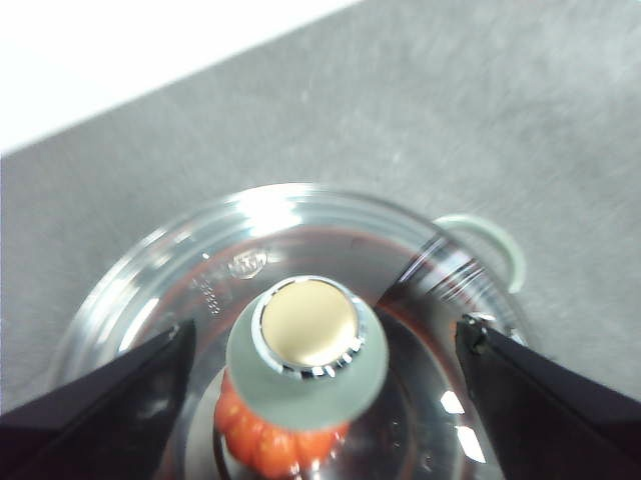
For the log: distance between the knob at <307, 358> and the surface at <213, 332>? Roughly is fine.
Approx. 13 centimeters
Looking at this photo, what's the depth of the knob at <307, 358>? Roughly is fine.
Approx. 19 centimeters
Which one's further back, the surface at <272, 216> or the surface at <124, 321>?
The surface at <272, 216>
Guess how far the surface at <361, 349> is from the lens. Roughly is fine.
Approx. 20 centimeters
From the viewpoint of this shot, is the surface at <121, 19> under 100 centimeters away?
Yes
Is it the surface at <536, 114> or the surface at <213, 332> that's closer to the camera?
The surface at <213, 332>
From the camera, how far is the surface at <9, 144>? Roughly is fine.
Approx. 51 centimeters
